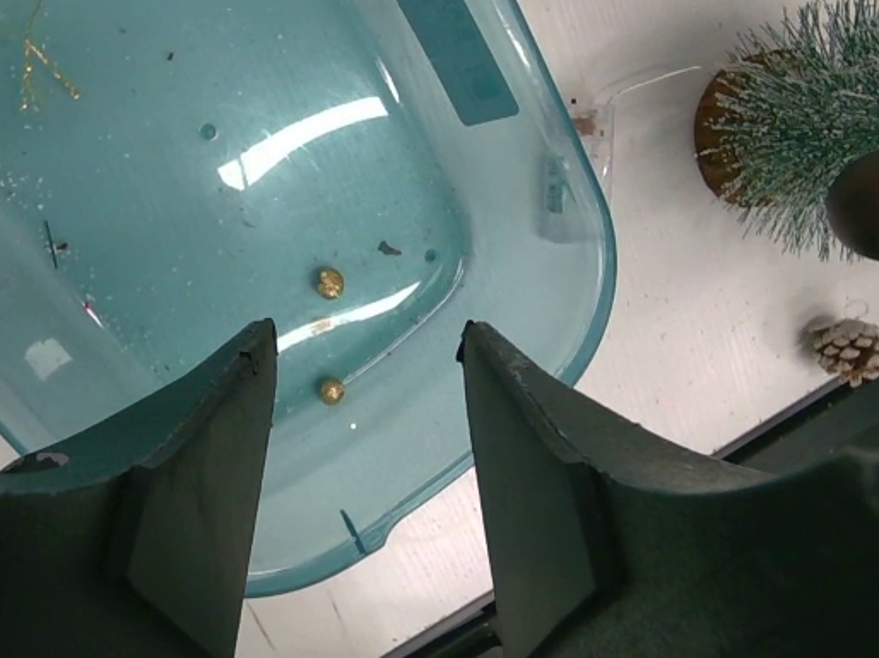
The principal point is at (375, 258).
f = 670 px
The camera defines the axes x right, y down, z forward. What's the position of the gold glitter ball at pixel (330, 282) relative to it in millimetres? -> (-23, 12, 342)
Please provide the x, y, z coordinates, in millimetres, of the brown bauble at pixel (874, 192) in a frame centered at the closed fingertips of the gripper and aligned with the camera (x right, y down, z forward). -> (200, -43, 114)
